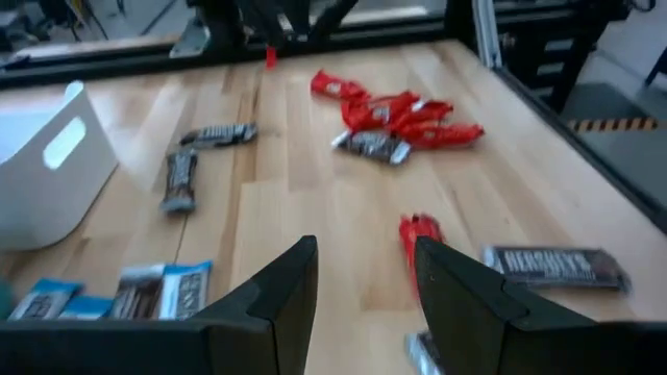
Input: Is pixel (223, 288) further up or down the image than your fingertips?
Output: down
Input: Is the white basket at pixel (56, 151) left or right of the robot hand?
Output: left
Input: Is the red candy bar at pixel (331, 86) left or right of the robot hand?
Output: left
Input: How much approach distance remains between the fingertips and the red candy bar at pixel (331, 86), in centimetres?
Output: 33.3cm
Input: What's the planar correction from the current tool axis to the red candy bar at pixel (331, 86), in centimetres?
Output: 1.7cm to the left, 3.4cm up
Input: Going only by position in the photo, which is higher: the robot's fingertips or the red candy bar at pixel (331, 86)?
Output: the red candy bar at pixel (331, 86)
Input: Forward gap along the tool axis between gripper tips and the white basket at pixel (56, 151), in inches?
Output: 6.6in
